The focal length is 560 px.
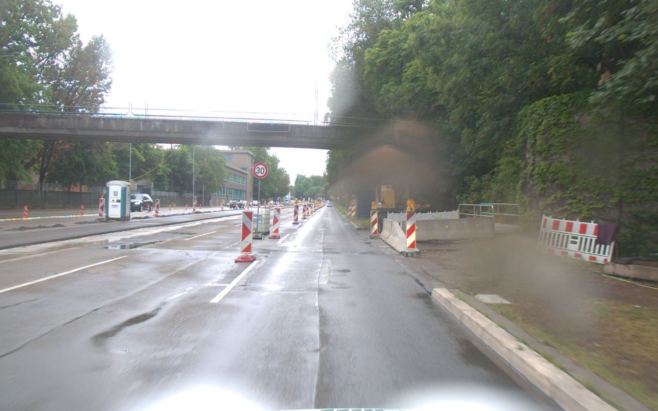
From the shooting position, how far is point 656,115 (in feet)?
43.9

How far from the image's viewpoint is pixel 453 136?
106 ft

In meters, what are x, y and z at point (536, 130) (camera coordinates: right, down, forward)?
(5.84, -2.02, 15.61)

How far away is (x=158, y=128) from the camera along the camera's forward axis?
1297 inches

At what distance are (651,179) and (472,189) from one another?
16.7 m

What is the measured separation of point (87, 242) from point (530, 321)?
15.9 meters

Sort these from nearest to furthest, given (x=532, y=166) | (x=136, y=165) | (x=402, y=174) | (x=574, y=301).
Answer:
(x=574, y=301), (x=532, y=166), (x=402, y=174), (x=136, y=165)

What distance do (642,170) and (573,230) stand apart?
82.7 inches

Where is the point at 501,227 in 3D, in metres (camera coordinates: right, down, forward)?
(7.07, 0.86, 22.77)

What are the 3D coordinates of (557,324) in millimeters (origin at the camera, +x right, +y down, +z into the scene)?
(2904, 1445, 7084)

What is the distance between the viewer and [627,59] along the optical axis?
9.59m

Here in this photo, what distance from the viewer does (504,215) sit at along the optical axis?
23.7 m

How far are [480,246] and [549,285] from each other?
780cm

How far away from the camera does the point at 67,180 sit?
57.2 metres

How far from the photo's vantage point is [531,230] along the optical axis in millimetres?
16046

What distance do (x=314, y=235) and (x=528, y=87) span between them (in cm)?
1117

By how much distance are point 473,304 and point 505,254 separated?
8.10 m

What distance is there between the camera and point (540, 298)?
8818 mm

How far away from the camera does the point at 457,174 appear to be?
3293cm

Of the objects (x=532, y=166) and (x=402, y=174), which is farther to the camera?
(x=402, y=174)

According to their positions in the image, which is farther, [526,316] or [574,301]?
[574,301]

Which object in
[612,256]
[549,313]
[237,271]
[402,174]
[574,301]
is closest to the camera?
[549,313]
